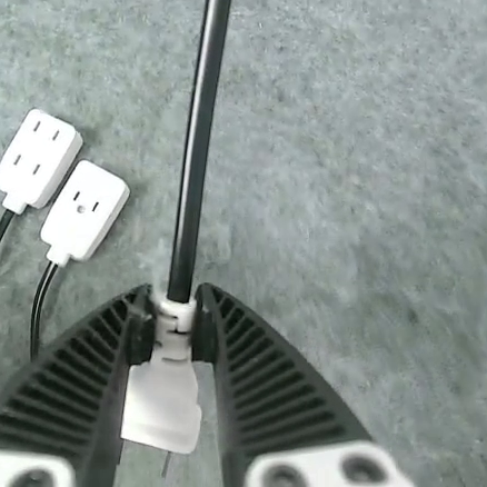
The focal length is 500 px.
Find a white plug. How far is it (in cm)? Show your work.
Position in the image: (161, 399)
Endpoints: (157, 447), (178, 303)
Size in pixels = √((178 - 157)² + (447 - 303)²) = 146 px
Physical size ≈ 3.7 cm
Depth = focal length × physical size / size in pixels = 500 × 3.7 / 146 = 12.7 cm
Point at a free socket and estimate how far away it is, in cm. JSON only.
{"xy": [86, 212], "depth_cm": 27.4}
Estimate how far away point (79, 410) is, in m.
0.088
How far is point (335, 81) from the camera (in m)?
0.294
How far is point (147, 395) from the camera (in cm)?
12.7
